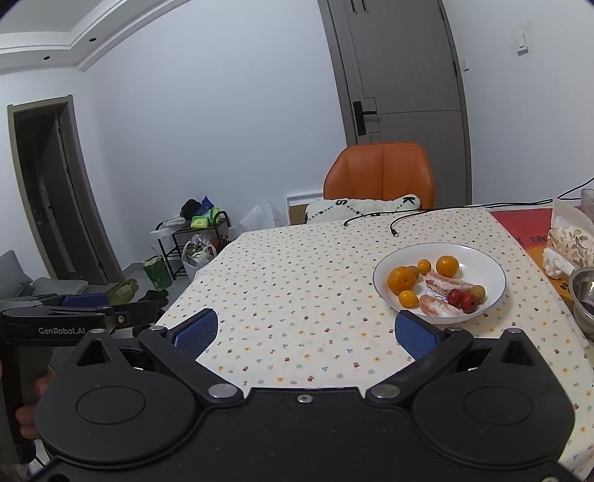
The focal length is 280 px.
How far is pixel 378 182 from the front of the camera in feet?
3.686

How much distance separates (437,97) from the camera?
1545 millimetres

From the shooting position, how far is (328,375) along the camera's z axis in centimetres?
30.0

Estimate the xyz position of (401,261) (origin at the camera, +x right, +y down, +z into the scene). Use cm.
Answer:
(16.4, 2.8, 45.3)

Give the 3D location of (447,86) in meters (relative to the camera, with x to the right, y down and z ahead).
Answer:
(0.973, -1.087, 1.494)

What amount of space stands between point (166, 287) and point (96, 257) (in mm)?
1120

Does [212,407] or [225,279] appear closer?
[212,407]

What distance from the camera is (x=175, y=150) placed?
6.628 ft

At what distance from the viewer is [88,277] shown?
254.5 centimetres

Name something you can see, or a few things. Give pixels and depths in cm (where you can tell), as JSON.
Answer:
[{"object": "metal bowl", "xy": [584, 292]}, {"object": "plate", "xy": [482, 259], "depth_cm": 38.8}, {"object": "cable", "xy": [391, 226]}, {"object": "orange chair", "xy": [378, 171], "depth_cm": 111.4}]

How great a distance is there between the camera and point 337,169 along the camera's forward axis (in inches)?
45.71

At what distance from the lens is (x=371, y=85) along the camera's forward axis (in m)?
1.599

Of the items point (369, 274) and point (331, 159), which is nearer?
point (369, 274)

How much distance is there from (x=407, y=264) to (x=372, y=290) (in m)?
0.077

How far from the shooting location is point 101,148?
209.8cm

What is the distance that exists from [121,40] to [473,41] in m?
2.845

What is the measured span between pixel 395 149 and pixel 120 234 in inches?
108.19

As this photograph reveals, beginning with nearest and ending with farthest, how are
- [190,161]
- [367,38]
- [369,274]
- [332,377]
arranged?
1. [332,377]
2. [369,274]
3. [367,38]
4. [190,161]
